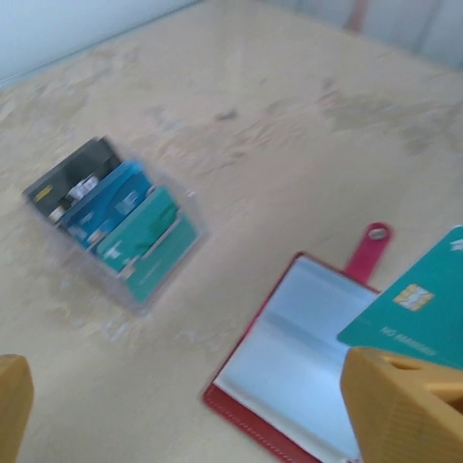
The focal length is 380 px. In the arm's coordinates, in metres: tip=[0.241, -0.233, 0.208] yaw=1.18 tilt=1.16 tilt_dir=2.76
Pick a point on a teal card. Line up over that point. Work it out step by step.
Teal card: pixel (446, 284)
Spot straight below the gripper: below the picture
Gap right in the picture ≈ 0.087 m
Gap up in the picture ≈ 0.033 m
Picture right, in the arm's axes = (cos(yaw), sin(yaw)) = (cos(1.18), sin(1.18)) = (0.381, 0.925)
Picture up, in the arm's axes = (-sin(yaw), cos(yaw)) = (-0.925, 0.381)
Move = gap right · picture right + gap up · picture up = 0.087 · (0.381, 0.925) + 0.033 · (-0.925, 0.381) = (0.003, 0.093) m
Target = tip + move = (0.241, -0.233) + (0.003, 0.093) = (0.244, -0.140) m
Distance to move = √(0.003² + 0.093²) = 0.093 m
Lined up to begin with (within 0.02 m)? 0.093 ≥ 0.02, so no
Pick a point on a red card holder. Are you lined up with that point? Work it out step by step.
Red card holder: pixel (368, 253)
Spot straight below the gripper: below the picture
Gap right in the picture ≈ 0.165 m
Gap up in the picture ≈ 0.169 m
Picture right, in the arm's axes = (cos(yaw), sin(yaw)) = (cos(1.18), sin(1.18)) = (0.381, 0.925)
Picture up, in the arm's axes = (-sin(yaw), cos(yaw)) = (-0.925, 0.381)
Move = gap right · picture right + gap up · picture up = 0.165 · (0.381, 0.925) + 0.169 · (-0.925, 0.381) = (-0.093, 0.217) m
Target = tip + move = (0.241, -0.233) + (-0.093, 0.217) = (0.148, -0.016) m
Distance to move = √((-0.093)² + 0.217²) = 0.236 m
Lined up (within 0.02 m)? 0.236 ≥ 0.02, so no
